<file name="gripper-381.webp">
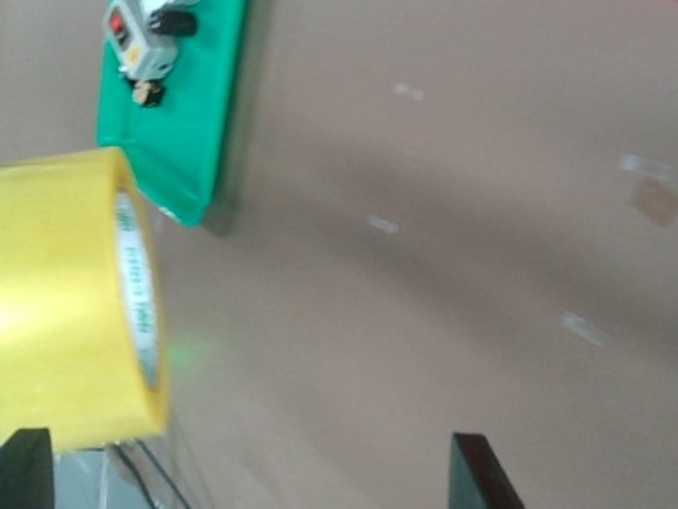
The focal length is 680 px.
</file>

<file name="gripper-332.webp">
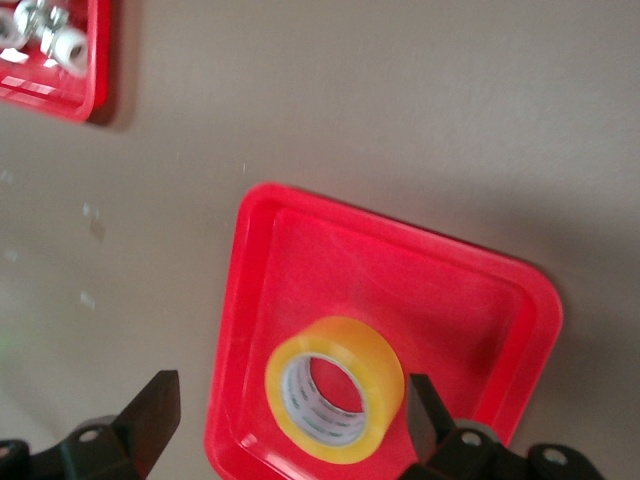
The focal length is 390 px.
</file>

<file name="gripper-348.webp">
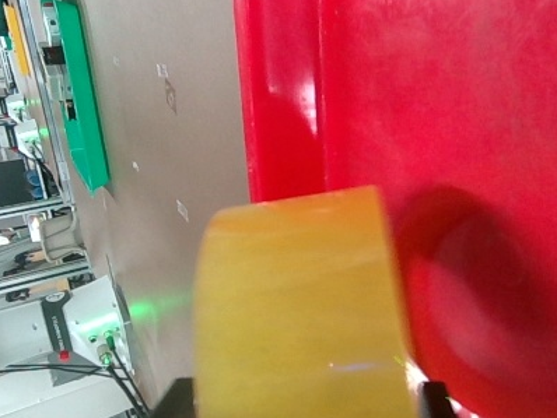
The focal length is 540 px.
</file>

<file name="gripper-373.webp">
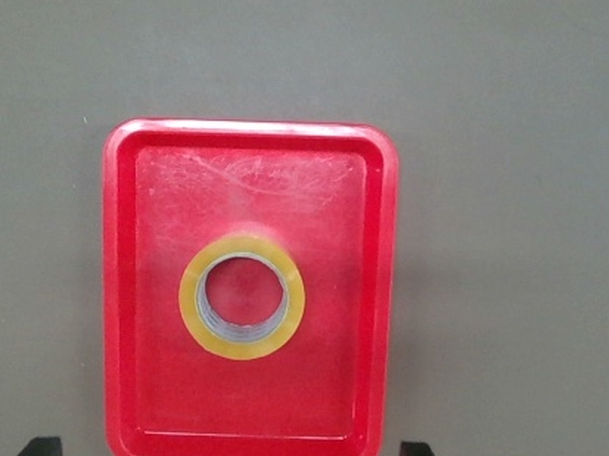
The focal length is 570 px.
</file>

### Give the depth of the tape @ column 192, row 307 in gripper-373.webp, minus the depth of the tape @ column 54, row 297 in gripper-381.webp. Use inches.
11.5

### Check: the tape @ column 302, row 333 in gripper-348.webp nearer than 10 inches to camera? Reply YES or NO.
YES

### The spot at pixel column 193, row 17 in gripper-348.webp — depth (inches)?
15.0

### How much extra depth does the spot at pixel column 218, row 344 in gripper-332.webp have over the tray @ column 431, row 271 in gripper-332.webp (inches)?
3.4

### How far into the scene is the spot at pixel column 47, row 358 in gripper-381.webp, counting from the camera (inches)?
8.3

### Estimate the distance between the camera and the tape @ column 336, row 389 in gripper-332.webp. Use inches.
14.4

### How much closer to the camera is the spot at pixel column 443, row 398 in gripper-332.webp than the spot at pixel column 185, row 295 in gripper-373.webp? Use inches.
7.1

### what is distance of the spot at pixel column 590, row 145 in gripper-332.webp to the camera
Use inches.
9.6

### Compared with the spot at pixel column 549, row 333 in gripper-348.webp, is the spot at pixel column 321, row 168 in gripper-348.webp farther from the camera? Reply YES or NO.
YES

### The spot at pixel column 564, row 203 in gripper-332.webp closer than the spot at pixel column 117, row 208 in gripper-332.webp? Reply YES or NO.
YES

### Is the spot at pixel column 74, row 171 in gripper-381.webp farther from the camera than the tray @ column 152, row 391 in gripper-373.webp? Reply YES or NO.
NO

